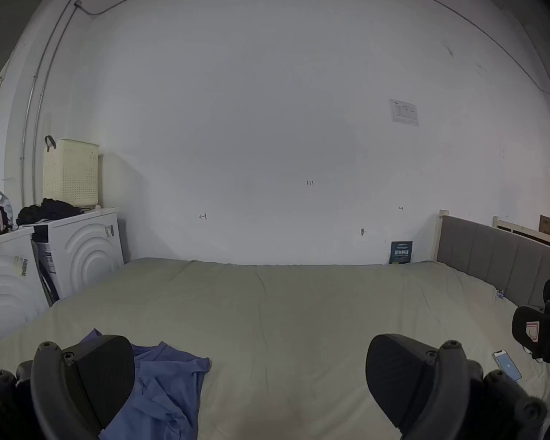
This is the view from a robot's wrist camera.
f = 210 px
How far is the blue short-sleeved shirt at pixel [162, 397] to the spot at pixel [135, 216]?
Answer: 129.2 centimeters or so.
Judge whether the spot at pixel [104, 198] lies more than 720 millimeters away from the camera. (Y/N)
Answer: Y
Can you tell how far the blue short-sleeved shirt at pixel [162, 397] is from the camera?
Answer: Roughly 26.4 centimeters from the viewpoint.
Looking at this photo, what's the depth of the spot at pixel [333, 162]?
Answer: 117.4 centimeters or so.
